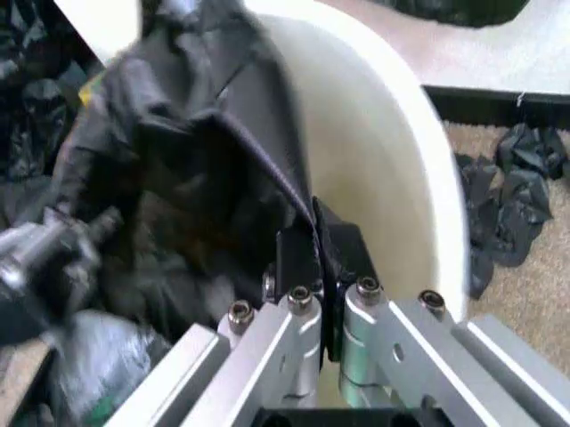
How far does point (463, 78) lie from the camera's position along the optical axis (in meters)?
0.413

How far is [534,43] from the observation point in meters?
0.344

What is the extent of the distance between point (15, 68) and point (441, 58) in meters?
0.691

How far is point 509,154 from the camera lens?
1.388 feet

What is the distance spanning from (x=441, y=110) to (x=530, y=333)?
0.867 ft

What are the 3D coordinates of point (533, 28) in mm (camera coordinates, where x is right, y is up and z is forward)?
(293, 163, 332)

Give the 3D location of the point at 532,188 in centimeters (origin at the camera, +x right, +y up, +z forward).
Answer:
(35.5, 2.8, 40.4)

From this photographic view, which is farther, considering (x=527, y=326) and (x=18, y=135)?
(x=18, y=135)

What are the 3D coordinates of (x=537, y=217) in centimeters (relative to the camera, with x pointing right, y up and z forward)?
(35.3, -0.3, 39.4)

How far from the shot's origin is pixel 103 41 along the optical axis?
0.568 m

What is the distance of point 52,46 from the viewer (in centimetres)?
59.1

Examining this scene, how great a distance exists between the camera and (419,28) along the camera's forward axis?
0.379 metres

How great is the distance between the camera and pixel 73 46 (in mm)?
621

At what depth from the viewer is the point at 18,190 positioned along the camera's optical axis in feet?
1.589

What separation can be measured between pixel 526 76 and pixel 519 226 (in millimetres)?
151

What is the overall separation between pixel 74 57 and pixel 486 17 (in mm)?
754

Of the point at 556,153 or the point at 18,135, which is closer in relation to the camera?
the point at 556,153

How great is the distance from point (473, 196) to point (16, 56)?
782 millimetres

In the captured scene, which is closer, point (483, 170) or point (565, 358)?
point (565, 358)

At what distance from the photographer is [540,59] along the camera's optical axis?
0.357m
